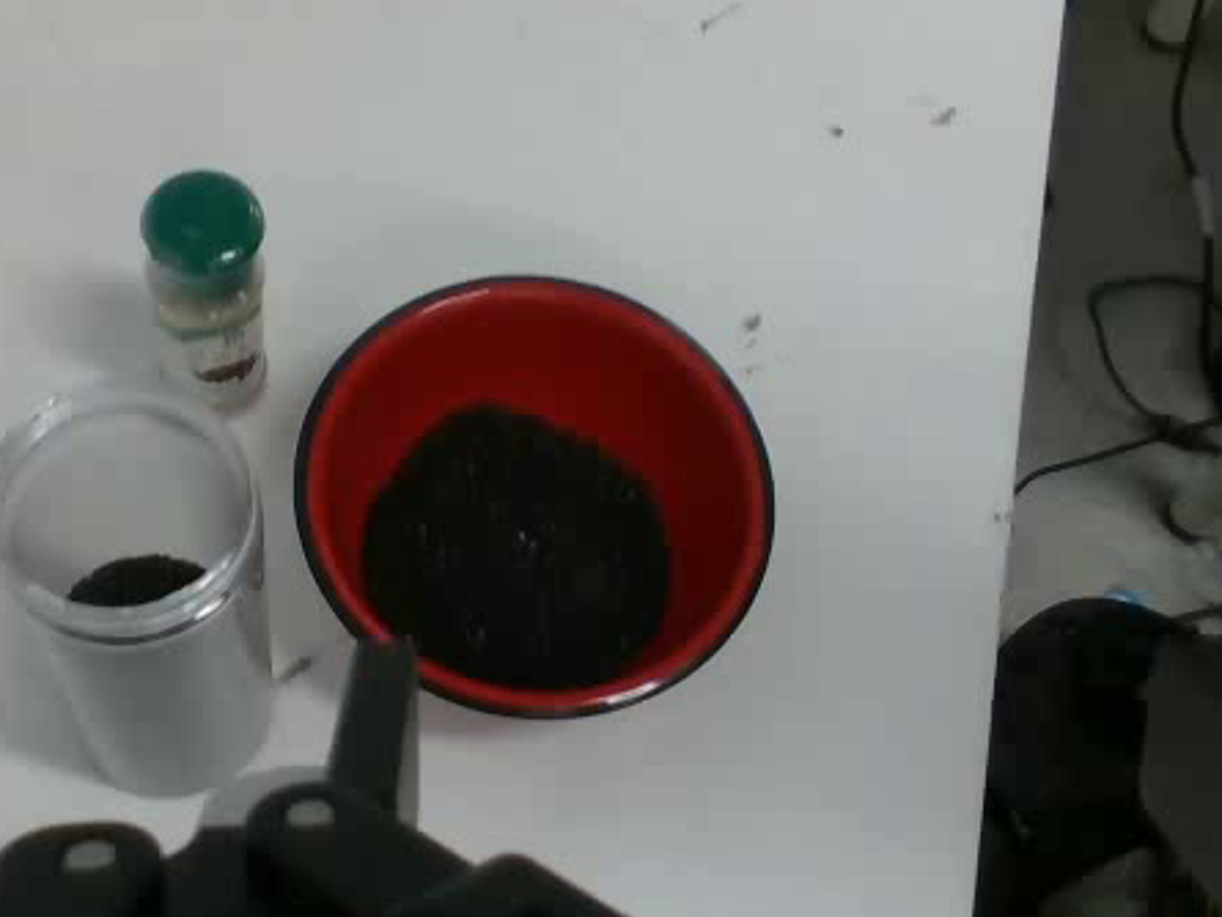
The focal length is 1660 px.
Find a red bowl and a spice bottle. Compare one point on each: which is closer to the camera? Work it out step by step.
Red bowl: pixel (569, 352), depth ≈ 57.9 cm
Spice bottle: pixel (201, 226), depth ≈ 50.7 cm
Compare the depths: 50.7 < 57.9
Answer: spice bottle
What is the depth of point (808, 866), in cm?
55.6
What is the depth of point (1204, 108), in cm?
148.3
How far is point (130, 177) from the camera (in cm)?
63.0
